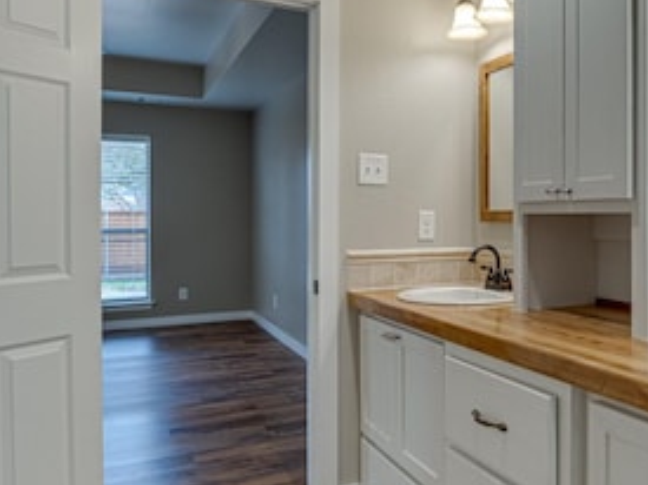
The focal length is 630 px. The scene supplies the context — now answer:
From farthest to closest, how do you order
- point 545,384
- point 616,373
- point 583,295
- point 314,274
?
point 314,274, point 583,295, point 545,384, point 616,373

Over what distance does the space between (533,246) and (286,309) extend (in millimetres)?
4337

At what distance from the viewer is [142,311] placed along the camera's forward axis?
714 centimetres

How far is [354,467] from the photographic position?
2630 mm

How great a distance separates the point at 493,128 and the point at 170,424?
2511 millimetres

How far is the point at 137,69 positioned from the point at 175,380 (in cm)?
306

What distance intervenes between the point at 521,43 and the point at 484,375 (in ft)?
3.37

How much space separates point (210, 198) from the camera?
7407 millimetres

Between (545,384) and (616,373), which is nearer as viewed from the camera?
(616,373)

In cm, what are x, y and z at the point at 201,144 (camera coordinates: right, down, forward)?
(-123, -108, 735)

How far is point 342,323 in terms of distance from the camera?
8.53ft

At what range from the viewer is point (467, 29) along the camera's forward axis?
97.6 inches

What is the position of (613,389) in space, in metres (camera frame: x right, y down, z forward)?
(0.57, 0.29, 1.14)

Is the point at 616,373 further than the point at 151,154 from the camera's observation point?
No

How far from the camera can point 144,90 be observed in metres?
6.39

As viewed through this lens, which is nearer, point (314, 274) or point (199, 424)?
point (314, 274)

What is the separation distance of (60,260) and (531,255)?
1466 mm

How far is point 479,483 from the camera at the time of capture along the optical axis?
1621 mm

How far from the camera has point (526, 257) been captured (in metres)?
1.94

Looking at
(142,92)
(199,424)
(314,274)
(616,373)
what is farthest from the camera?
(142,92)

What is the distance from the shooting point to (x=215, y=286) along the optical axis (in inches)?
292

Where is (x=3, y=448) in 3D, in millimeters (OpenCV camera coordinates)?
(-863, 581, 2079)

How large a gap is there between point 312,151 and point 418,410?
1.12 m
